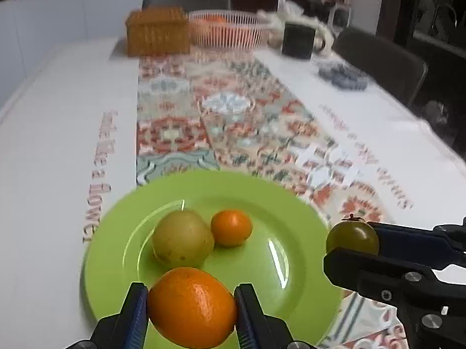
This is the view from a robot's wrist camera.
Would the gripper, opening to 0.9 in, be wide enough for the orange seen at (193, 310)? no
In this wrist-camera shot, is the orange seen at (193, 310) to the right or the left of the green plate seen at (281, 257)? left
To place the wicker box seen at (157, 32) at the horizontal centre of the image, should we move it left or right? right
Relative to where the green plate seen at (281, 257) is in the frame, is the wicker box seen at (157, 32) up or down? up
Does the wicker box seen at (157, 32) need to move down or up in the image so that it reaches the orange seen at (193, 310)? down
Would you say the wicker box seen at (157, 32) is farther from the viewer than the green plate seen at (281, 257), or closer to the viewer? farther
